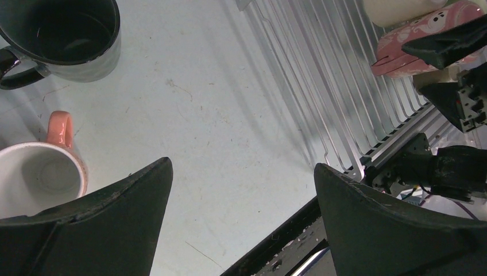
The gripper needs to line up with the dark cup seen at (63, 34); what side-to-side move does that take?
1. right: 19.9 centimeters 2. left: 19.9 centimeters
2
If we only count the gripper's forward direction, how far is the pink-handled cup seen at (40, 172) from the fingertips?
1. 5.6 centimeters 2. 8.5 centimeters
1
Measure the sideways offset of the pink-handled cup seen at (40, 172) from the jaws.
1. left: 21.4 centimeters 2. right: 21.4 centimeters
1
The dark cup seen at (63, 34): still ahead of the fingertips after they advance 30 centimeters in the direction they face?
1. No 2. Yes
1
